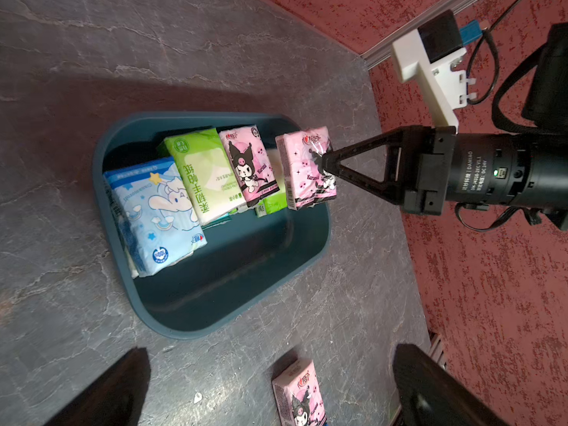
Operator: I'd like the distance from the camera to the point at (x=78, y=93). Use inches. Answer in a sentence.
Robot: The distance from the camera to the point at (x=78, y=93) is 8.4 inches.
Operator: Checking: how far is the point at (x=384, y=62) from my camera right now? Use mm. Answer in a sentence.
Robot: The z-distance from the camera to the point at (x=384, y=62) is 719 millimetres.
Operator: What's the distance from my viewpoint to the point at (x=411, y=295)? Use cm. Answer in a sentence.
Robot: The z-distance from the camera to the point at (x=411, y=295) is 63.8 centimetres.
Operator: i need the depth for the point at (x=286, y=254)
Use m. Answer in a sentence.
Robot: The depth of the point at (x=286, y=254) is 0.328 metres.
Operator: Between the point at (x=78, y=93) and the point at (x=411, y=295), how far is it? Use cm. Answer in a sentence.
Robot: Measured point to point, the point at (x=411, y=295) and the point at (x=78, y=93) are 70.2 centimetres apart.
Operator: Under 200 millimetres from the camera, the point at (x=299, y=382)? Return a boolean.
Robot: false
